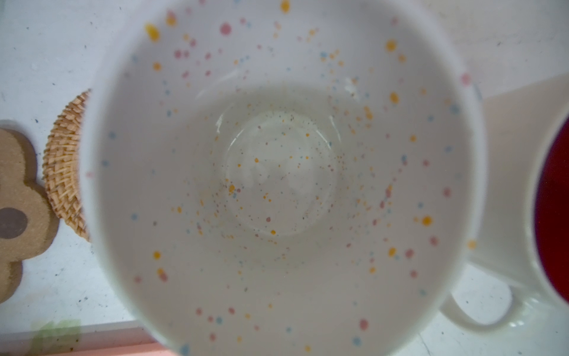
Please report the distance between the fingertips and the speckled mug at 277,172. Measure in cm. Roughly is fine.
My estimate: 7 cm.
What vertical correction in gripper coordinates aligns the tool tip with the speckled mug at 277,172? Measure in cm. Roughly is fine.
Shift 4 cm up.
